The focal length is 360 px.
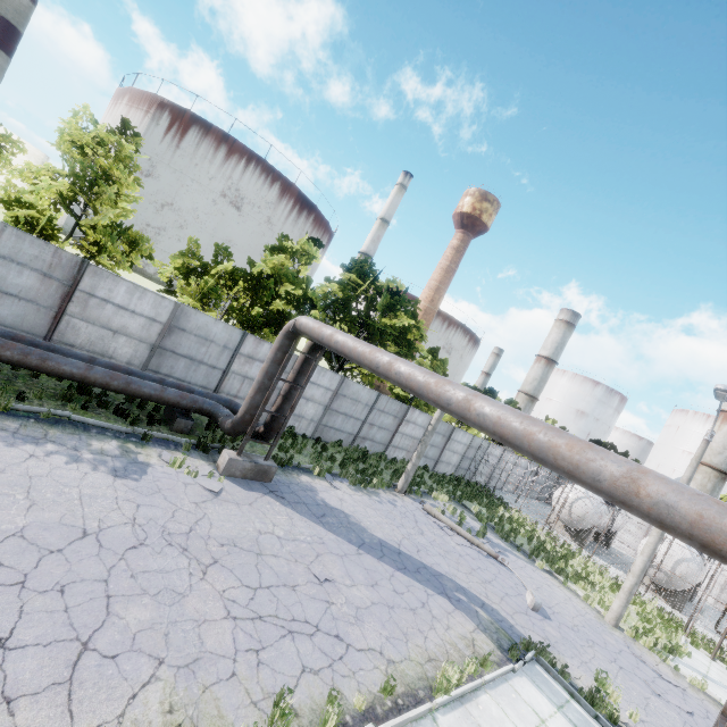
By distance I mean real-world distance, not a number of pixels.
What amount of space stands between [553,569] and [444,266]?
189 feet

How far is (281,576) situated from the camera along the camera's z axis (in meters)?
7.88

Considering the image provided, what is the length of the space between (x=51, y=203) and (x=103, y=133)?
3.21 m

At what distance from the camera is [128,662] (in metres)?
4.80

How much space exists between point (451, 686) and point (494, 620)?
462 centimetres

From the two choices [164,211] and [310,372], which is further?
[164,211]

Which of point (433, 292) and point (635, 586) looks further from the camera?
point (433, 292)

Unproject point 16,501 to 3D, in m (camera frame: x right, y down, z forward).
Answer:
(-6.06, 2.41, 6.35)

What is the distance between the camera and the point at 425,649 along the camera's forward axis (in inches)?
312

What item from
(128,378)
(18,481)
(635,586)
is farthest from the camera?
(635,586)

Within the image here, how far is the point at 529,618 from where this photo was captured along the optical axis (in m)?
11.8

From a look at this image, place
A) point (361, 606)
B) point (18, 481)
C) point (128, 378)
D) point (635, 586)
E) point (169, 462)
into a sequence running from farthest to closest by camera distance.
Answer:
1. point (635, 586)
2. point (128, 378)
3. point (169, 462)
4. point (361, 606)
5. point (18, 481)

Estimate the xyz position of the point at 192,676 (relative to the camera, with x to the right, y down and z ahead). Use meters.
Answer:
(-2.37, 4.33, 5.03)

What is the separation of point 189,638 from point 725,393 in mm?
18093

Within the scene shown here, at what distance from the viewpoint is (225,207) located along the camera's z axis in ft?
228

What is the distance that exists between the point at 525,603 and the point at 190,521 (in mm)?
11700

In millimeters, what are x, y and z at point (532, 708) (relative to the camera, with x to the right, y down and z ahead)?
(3625, 7410, 7812)

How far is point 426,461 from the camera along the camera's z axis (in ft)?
85.8

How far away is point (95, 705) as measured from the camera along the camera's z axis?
13.8ft

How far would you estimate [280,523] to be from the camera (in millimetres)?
9891

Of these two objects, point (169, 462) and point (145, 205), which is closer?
point (169, 462)

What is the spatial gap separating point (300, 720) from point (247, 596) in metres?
2.23

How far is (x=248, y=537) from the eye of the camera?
8586 millimetres
